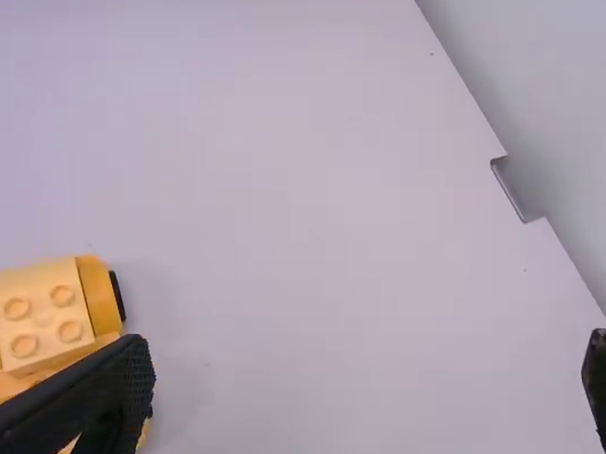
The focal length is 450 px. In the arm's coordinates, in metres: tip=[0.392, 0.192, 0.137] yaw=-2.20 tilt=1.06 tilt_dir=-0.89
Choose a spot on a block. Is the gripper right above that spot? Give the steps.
Block: pixel (44, 321)
Spot straight below the gripper: (229, 421)
Offset right in the picture ≈ -0.089 m
Offset up in the picture ≈ 0.032 m
Picture right, in the arm's axes = (cos(yaw), sin(yaw)) = (cos(-2.20), sin(-2.20)) = (-0.589, -0.808)
Picture up, in the arm's axes = (-sin(yaw), cos(yaw)) = (0.808, -0.589)
Move = offset right * picture right + offset up * picture up = -0.089 * (-0.589, -0.808) + 0.032 * (0.808, -0.589) = (0.078, 0.053) m
New position = tip + move = (0.392, 0.192) + (0.078, 0.053) = (0.470, 0.245) m
Length of the move = sqrt(0.078^2 + 0.053^2) = 0.094 m
Lined up (within 0.02 m)? 0.094 >= 0.02, so no
